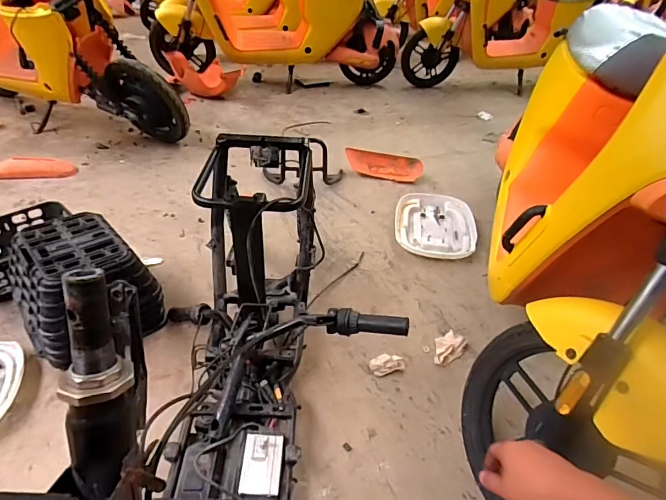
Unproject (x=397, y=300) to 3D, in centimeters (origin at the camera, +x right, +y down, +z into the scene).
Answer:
(19.1, 15.0, 123.8)

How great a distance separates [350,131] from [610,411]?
2000 millimetres

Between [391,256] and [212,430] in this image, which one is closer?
[212,430]

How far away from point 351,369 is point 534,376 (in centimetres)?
48.0

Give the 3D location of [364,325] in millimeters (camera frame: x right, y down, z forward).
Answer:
(62, 148, 822)

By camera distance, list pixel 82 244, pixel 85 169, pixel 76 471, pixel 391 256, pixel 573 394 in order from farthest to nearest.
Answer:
1. pixel 85 169
2. pixel 391 256
3. pixel 82 244
4. pixel 573 394
5. pixel 76 471

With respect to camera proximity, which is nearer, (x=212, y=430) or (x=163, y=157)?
(x=212, y=430)

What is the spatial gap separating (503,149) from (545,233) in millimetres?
883

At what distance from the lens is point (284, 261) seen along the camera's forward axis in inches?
54.36

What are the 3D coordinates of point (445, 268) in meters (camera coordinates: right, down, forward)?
(0.380, 0.062, 1.403)

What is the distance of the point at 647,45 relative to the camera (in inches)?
35.66

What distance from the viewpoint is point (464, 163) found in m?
1.988

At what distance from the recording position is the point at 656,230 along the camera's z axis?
617 millimetres

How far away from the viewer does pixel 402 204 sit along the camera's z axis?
5.350 feet

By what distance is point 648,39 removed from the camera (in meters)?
0.900

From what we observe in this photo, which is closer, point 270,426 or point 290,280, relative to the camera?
point 270,426

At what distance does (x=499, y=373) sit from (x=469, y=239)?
76.1 cm

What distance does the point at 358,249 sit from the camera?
56.98 inches

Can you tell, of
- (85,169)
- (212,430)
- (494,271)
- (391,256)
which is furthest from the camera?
(85,169)

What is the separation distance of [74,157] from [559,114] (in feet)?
6.388

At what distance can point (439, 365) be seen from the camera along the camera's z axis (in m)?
1.053

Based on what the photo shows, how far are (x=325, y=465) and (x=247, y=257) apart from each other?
441 millimetres

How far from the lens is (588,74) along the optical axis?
100.5cm
